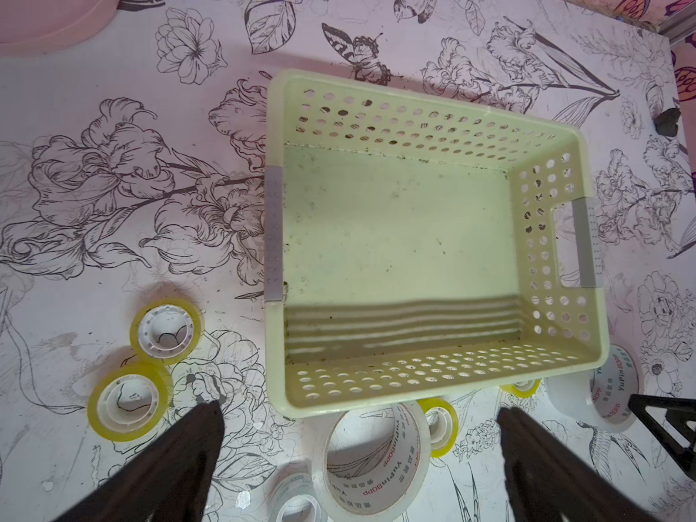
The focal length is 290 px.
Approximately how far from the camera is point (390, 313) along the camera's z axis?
285mm

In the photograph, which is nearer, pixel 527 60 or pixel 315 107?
pixel 315 107

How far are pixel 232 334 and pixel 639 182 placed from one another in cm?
58.7

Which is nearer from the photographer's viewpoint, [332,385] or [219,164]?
[332,385]

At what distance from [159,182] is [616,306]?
0.546 m

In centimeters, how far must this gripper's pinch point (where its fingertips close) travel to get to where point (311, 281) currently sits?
17.7

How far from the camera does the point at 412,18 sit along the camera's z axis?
13.02 inches

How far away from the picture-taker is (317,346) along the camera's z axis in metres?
0.263

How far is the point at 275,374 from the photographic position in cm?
17.7

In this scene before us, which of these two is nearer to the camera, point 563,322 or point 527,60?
point 563,322

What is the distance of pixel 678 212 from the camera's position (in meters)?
0.441

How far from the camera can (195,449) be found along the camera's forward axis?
79mm

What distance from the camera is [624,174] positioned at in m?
0.412

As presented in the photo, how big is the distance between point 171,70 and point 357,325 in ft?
0.866

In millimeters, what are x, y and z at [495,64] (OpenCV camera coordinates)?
(188, -234, 361)

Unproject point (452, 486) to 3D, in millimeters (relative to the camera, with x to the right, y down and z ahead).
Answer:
(105, 211, 292)

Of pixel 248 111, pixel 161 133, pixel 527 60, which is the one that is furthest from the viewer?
pixel 527 60

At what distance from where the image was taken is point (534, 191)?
0.307m

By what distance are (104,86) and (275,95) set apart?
0.156 m

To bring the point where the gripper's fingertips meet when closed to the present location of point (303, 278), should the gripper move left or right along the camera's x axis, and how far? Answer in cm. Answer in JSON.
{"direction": "left", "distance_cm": 4.4}

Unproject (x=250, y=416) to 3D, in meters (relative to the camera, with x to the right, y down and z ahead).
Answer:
(-0.080, 0.120, 0.247)

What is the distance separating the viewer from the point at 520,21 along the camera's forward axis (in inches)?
14.96

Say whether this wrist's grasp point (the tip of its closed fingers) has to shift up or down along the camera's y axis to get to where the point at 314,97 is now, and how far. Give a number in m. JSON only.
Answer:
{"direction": "up", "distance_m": 0.162}

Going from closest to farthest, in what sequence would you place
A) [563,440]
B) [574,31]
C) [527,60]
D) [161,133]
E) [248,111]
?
[161,133] < [248,111] < [563,440] < [527,60] < [574,31]

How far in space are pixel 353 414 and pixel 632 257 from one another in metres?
0.442

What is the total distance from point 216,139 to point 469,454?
1.233 feet

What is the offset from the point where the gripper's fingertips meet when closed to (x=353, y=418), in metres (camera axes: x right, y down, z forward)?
(0.001, 0.086, 0.175)
